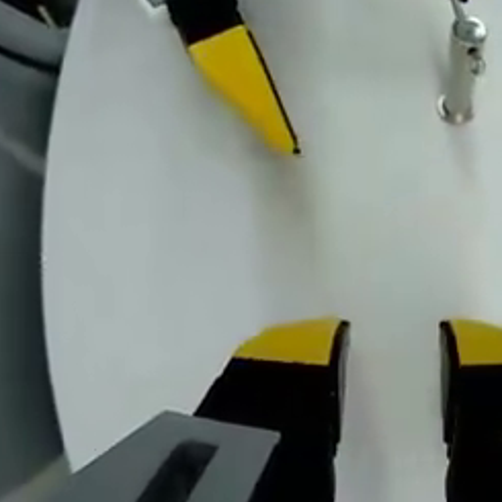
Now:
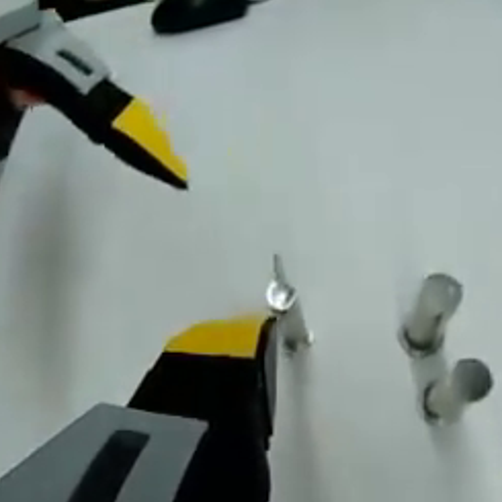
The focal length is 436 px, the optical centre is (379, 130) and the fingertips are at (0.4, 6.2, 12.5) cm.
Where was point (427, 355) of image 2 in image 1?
out of view
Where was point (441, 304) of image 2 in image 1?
out of view
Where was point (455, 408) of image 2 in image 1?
out of view
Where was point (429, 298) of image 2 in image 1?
out of view
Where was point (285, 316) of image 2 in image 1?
[468, 56]
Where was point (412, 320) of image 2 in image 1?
out of view
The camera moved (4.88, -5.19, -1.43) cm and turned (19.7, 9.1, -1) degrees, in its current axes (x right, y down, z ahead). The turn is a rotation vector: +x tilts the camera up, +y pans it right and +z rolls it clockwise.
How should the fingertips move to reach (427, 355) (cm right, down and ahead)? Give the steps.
Match in image 1: out of view, so can't triangulate
Depth ~ 21.5 cm
Right of the camera ~ 2.6 cm
Down from the camera ~ 12.3 cm
From the fingertips = (right, down, depth) - fingertips = (2.6, 12.3, 21.5) - (0.4, 6.2, 12.5) = (2.2, 6.1, 9.0) cm
Between the fingers? no
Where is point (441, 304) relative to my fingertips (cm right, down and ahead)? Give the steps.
Match in image 1: out of view, so can't triangulate
Depth ~ 17.4 cm
Right of the camera ~ 2.6 cm
Down from the camera ~ 7.4 cm
From the fingertips = (right, down, depth) - fingertips = (2.6, 7.4, 17.4) - (0.4, 6.2, 12.5) = (2.2, 1.2, 4.9) cm
Between the fingers? no
